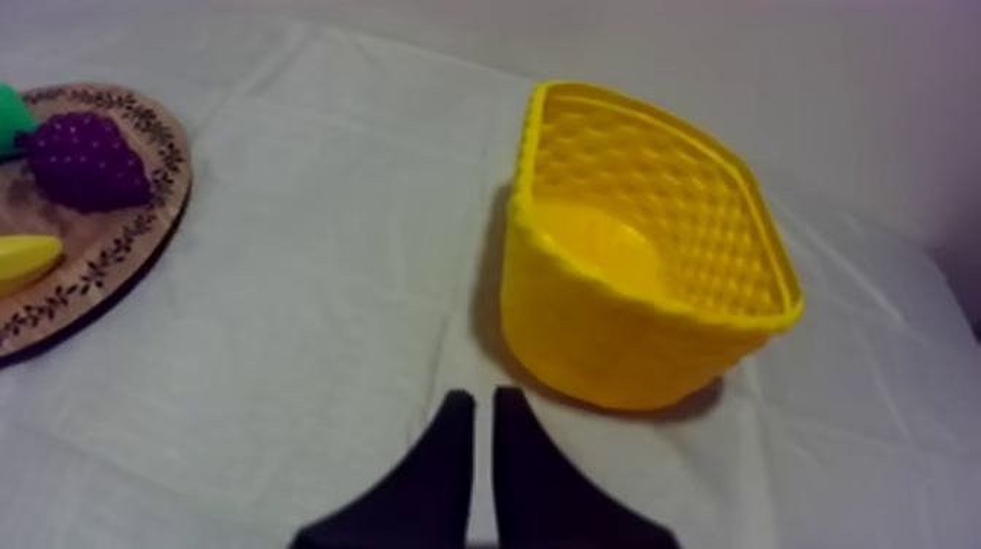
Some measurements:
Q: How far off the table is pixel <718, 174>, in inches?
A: 3.3
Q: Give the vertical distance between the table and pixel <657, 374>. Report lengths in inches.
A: 2.0
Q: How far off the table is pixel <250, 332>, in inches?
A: 0.0
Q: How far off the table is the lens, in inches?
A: 10.4
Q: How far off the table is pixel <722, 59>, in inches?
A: 4.2
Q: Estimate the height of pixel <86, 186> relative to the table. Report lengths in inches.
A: 0.9
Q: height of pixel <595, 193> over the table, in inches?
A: 0.8
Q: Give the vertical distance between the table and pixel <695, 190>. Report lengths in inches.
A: 2.4
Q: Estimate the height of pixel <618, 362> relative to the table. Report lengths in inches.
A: 2.1
